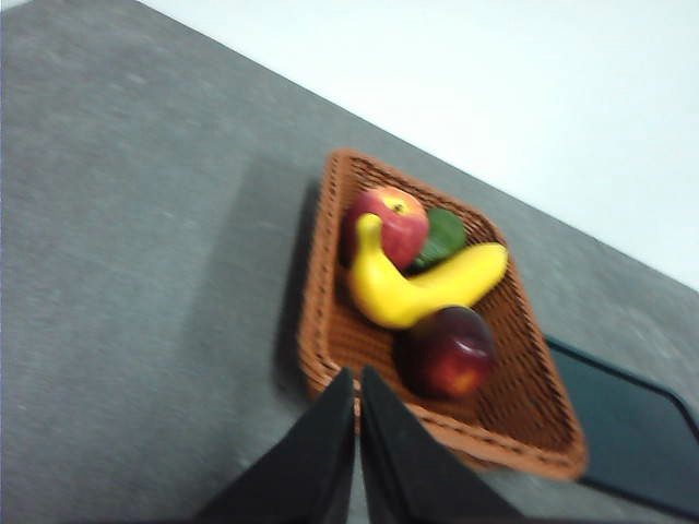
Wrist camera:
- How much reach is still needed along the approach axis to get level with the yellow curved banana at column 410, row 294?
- 21.9 cm
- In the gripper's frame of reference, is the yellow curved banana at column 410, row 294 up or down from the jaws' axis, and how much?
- 7.4 cm down
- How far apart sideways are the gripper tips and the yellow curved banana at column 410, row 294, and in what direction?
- 3.6 cm to the right
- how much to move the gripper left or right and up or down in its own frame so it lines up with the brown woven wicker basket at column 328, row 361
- 1.6 cm to the left and 6.6 cm down
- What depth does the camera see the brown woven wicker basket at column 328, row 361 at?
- 25.4 cm
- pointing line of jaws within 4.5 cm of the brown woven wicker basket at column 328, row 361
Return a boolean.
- false
